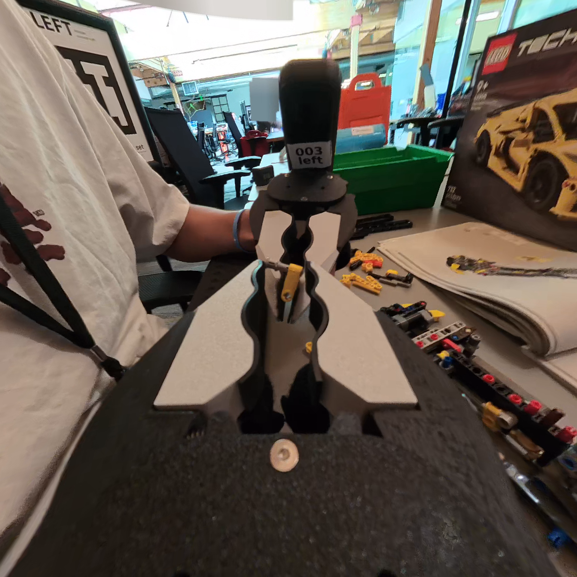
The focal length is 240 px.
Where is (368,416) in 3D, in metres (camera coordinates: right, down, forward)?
(0.021, 0.033, 0.063)

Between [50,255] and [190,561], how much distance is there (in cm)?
22.7

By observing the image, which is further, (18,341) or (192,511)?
(18,341)

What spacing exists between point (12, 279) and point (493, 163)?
0.613 metres

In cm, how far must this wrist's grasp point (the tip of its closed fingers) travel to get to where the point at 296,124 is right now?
12.1

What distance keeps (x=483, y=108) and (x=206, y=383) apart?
580 mm

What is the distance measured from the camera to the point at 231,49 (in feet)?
16.346

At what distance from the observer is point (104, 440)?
0.056m

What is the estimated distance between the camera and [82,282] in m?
0.201

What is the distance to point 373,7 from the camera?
4.901 metres

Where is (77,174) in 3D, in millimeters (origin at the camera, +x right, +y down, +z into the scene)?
(-195, -105, 224)

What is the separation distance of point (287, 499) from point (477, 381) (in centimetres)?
18.5

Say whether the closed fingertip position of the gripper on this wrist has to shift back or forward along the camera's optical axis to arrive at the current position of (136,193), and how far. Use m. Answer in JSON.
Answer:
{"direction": "forward", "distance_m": 0.160}

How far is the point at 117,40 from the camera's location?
571 mm

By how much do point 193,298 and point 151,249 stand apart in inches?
4.87

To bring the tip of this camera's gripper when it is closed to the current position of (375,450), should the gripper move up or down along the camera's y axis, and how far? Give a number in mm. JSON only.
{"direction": "down", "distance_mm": 49}

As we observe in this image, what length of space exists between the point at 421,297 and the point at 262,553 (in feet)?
1.002

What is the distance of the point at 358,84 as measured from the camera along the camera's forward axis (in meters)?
1.195

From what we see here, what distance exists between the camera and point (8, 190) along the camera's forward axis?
0.166 metres

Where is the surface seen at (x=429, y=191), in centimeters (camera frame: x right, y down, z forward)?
(29.6, -20.2, 50.7)

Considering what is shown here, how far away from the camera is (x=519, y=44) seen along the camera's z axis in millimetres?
340

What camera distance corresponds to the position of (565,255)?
30.8 centimetres

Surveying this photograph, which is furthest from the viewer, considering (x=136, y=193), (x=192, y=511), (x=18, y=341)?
(x=136, y=193)

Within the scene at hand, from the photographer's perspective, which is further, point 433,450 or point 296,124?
point 296,124

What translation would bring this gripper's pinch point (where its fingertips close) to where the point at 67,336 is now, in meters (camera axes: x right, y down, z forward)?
(-0.160, 0.050, 0.023)

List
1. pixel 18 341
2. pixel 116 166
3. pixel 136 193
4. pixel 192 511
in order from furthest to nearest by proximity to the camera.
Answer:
pixel 136 193
pixel 116 166
pixel 18 341
pixel 192 511

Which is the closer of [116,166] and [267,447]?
[267,447]
